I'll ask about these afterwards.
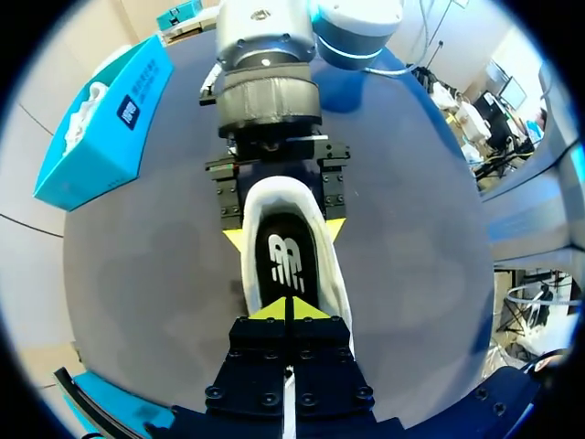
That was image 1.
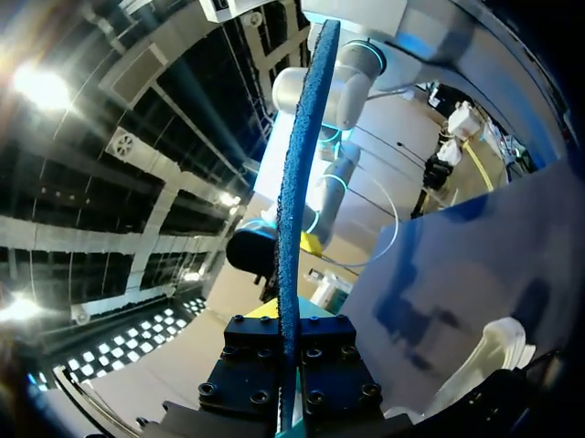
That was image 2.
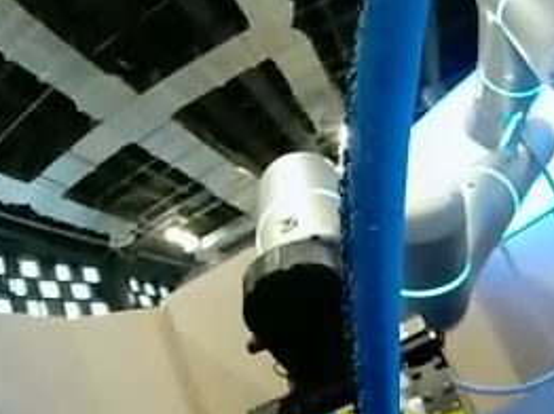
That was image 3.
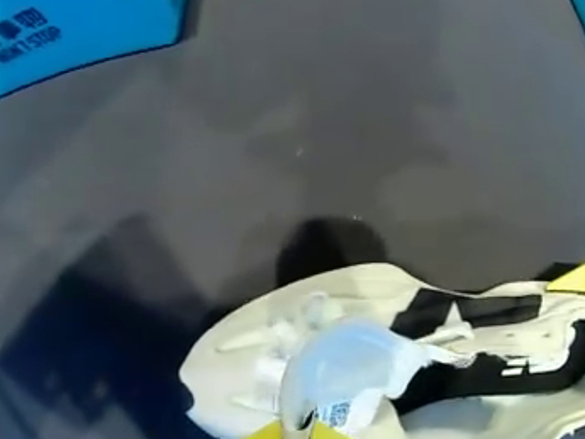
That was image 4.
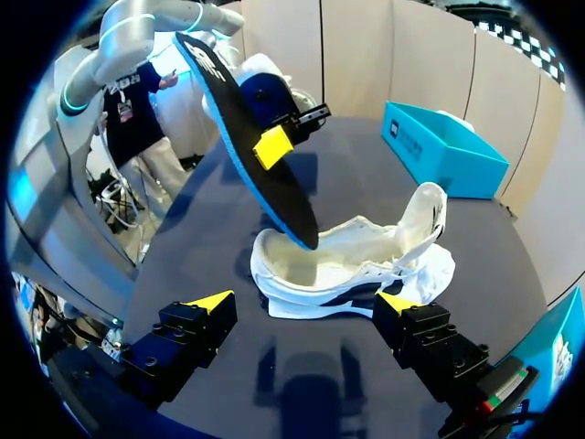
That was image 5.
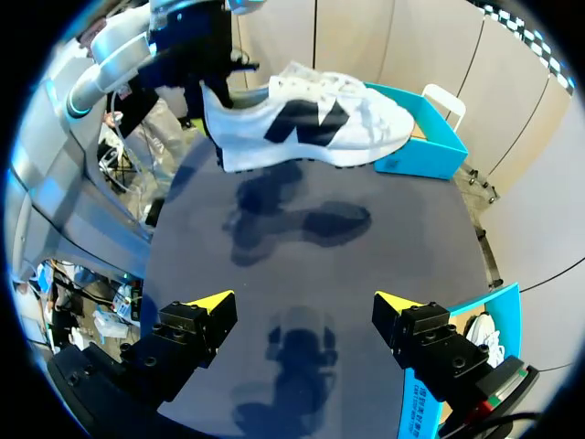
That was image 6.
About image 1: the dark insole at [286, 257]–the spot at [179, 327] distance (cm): 18.0
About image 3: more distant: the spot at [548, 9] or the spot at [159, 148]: spot at [159, 148]
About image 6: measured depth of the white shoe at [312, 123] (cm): 19.5
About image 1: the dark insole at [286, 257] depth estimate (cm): 18.7
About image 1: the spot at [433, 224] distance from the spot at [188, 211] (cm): 35.8
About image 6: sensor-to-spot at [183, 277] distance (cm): 37.8
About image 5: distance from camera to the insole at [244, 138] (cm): 12.7
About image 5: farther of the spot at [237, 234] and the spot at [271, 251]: spot at [237, 234]
